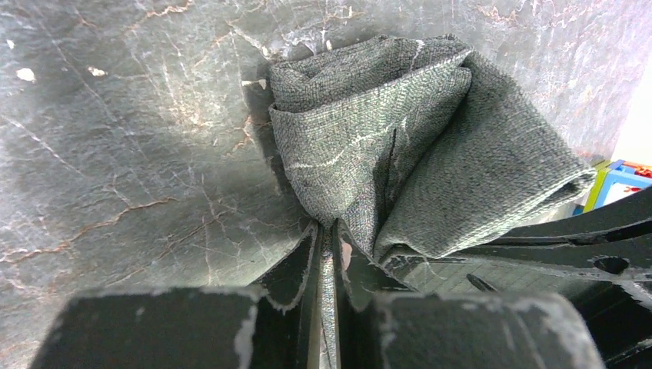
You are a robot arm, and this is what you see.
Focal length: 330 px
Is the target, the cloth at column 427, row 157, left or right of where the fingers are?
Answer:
Pretty sure it's right.
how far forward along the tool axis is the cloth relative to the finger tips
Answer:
About 18 millimetres along the axis.
